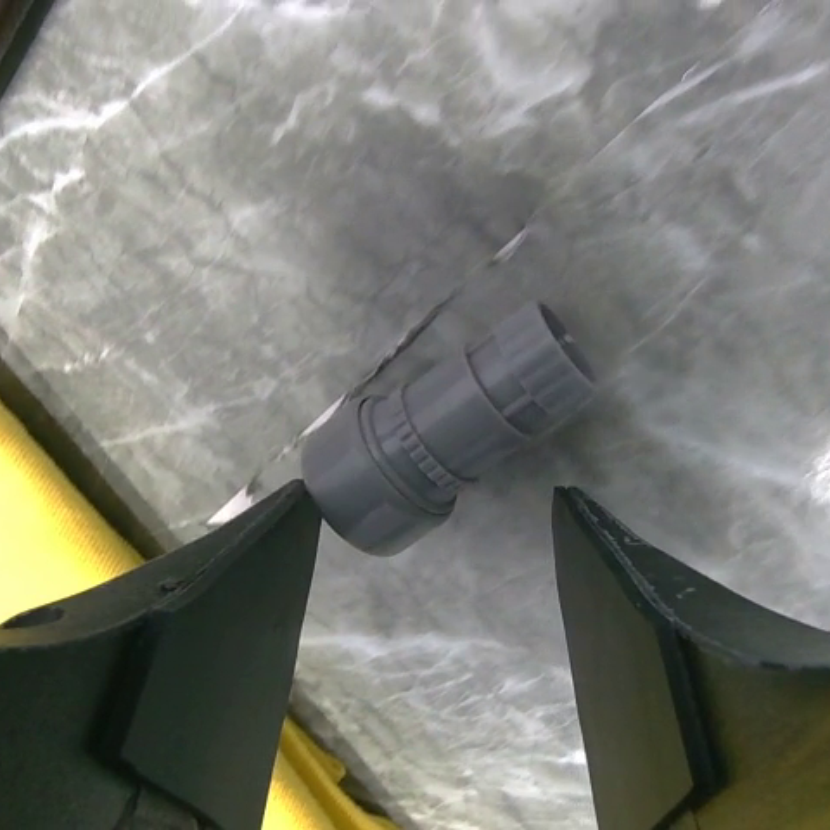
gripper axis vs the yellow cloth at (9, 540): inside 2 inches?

Nope

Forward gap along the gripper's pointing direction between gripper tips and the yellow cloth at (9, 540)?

~0.3 inches

